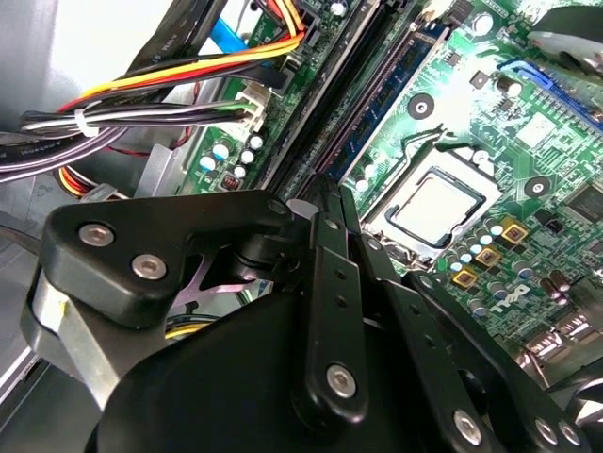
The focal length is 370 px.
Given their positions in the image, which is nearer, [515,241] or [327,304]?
[327,304]

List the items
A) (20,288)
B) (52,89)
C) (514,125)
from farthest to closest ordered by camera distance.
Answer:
(52,89) → (514,125) → (20,288)

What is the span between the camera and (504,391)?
0.087 metres

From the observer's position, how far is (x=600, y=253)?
0.205 meters

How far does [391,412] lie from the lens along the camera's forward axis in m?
0.071

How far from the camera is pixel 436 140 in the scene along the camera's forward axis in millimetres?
176

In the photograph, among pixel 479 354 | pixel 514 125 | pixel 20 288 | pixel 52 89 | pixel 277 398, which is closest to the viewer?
pixel 277 398

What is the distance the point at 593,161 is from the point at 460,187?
6.3 centimetres

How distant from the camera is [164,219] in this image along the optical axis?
3.42 inches

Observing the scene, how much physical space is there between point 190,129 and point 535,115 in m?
0.165

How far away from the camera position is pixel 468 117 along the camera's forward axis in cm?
17.0

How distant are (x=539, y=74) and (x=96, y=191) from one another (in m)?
0.202

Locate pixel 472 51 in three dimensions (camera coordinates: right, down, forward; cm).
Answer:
(7.2, -7.2, 15.5)

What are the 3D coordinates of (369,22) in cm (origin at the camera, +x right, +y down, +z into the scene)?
(2.7, -7.7, 14.3)

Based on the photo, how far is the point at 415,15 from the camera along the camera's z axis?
5.69 inches

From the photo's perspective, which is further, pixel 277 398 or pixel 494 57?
pixel 494 57

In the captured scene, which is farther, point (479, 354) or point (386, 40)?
point (386, 40)

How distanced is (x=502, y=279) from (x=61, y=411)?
0.264 meters

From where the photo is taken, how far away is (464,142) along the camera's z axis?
0.176m

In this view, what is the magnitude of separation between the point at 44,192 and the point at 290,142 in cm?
11.3

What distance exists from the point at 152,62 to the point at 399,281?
0.343 ft

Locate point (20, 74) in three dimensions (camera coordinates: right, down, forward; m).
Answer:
(-0.145, -0.077, 0.191)

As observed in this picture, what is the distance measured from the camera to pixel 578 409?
185 mm
